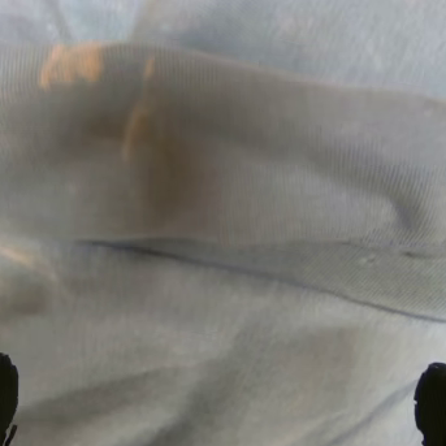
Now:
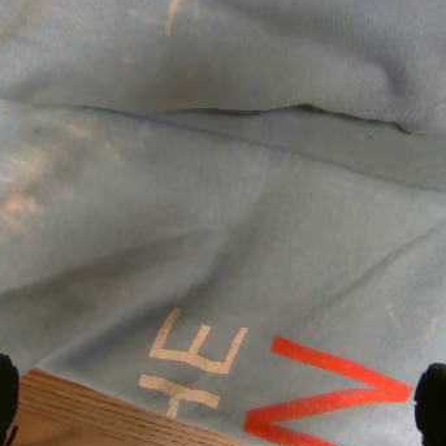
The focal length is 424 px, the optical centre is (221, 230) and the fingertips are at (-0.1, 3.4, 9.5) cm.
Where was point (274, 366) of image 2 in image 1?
out of view
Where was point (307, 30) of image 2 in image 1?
[299, 158]
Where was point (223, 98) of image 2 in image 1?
[194, 230]
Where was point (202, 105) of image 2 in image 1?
[169, 236]
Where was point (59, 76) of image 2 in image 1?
out of view
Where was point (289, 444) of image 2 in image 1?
out of view
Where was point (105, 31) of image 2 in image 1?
[43, 157]
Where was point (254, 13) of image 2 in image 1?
[233, 136]
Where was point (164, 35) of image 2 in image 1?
[120, 160]
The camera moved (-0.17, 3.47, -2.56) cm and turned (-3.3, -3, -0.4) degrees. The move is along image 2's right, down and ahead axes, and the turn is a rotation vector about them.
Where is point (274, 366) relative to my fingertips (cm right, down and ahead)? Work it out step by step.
Match in image 1: out of view, so can't triangulate
Estimated depth ≈ 16.7 cm
Right of the camera = (x - centre x) × depth / focal length = (274 - 221) × 16.7 / 424 = 2.1 cm
Down from the camera = (y - centre y) × depth / focal length = (366 - 230) × 16.7 / 424 = 5.4 cm
Offset = (right, down, depth) - fingertips = (2.1, 5.4, 16.7) - (-0.1, 3.4, 9.5) = (2.2, 2.0, 7.2) cm
If I closed now, would that point be between the fingertips? no
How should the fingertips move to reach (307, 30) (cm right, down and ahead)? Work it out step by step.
Match in image 1: (299, 158)
Lens distortion: small
Corrected for the turn = (299, 158) rotated by (3.3, 3, 0.4) degrees = (324, 132)
Shift in y = 132 - 30 = 102 px
Pixels from centre = 132 - 230 = -98 px
Depth = (focal length × move down - pixels from centre × move ahead) / shift = (424 × 3.47 - (-98) × (-2.56)) / 102 = (1471.28 - 250.88) / 102 = 1220.4 / 102 = 12.0 cm
Right of the camera = (x - centre x) × depth / focal length = (307 - 221) × 12.0 / 424 = 2.4 cm
Down from the camera = (y - centre y) × depth / focal length = (30 - 230) × 12.0 / 424 = -5.7 cm
Offset = (right, down, depth) - fingertips = (2.4, -5.7, 12.0) - (-0.1, 3.4, 9.5) = (2.5, -9.1, 2.5) cm
If I closed now, would that point be between the fingertips? no
